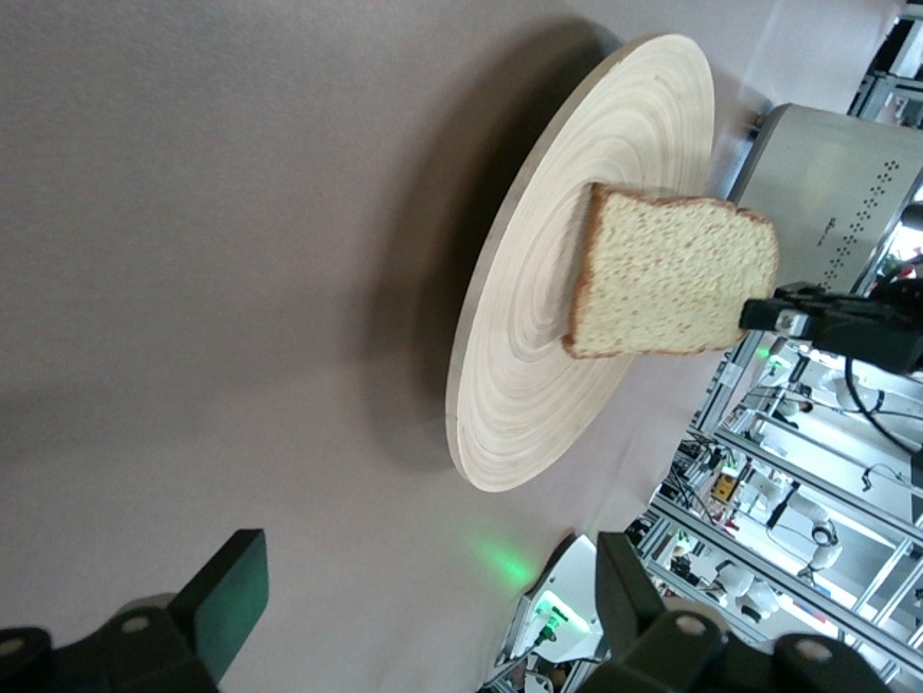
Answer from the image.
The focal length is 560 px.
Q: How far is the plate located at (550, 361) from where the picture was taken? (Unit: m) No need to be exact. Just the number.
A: 0.42
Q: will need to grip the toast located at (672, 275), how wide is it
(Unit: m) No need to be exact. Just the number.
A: 0.12
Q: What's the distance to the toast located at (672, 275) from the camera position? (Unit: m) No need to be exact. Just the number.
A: 0.39
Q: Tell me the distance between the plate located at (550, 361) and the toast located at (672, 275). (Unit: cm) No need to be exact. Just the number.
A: 11
